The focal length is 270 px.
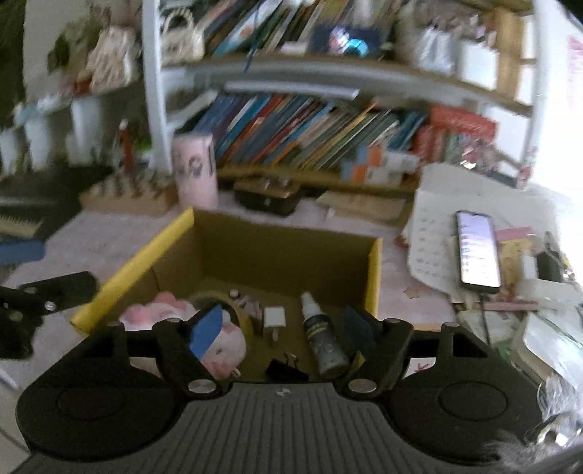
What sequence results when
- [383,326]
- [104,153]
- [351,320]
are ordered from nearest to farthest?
[383,326]
[351,320]
[104,153]

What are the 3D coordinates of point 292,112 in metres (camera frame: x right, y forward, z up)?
(0.028, 0.604, 0.311)

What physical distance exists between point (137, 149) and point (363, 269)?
0.722 meters

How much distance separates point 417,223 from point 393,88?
413mm

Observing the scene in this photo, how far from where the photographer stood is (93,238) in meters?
0.486

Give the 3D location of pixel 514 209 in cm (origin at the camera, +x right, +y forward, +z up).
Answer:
(44.9, 37.8, 6.2)

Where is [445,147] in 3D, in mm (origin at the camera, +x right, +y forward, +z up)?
(405, 556, 233)

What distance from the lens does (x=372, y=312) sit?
0.617ft

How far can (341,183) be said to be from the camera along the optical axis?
615 mm

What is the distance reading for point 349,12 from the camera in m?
0.433

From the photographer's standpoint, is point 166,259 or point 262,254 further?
point 262,254

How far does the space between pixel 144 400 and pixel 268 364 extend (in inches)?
10.05

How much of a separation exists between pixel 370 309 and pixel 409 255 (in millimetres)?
248

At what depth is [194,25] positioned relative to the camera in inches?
18.52

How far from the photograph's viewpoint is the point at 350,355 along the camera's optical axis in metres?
0.274

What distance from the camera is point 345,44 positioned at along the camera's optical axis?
0.447 m

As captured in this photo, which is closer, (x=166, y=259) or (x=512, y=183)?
(x=166, y=259)

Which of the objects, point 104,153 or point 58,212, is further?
point 104,153

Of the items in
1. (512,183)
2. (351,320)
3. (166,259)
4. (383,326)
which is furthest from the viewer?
(512,183)

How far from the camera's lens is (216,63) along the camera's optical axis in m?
0.509

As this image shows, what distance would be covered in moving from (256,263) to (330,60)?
44.1 centimetres

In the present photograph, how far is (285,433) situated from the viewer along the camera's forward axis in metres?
0.042
